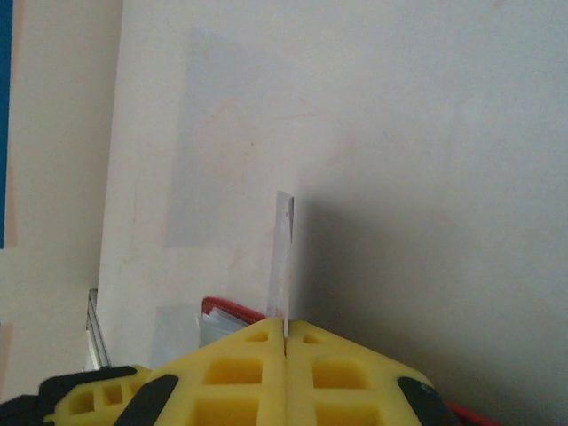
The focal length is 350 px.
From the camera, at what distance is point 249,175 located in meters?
0.170

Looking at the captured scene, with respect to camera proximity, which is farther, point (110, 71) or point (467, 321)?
point (110, 71)

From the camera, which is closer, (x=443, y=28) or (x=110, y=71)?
(x=443, y=28)

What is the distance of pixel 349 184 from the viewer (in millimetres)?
115

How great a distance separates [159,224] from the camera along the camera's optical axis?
291mm

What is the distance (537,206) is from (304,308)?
0.271 ft

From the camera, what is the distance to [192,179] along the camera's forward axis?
0.763 ft

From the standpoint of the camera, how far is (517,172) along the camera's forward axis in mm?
74

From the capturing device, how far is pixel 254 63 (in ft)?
0.565

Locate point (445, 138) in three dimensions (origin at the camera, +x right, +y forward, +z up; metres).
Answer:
(0.042, 0.088, 0.019)

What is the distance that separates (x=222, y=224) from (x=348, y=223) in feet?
0.311

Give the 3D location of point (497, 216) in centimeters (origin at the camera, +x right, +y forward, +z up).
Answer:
(4.8, 7.7, -0.1)

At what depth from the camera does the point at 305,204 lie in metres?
0.133

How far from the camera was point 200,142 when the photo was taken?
22.4 cm

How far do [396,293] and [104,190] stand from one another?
597 millimetres

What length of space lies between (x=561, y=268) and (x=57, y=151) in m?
0.637

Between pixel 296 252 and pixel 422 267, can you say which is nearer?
pixel 422 267

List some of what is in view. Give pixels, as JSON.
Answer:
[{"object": "pale card", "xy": [282, 257]}]
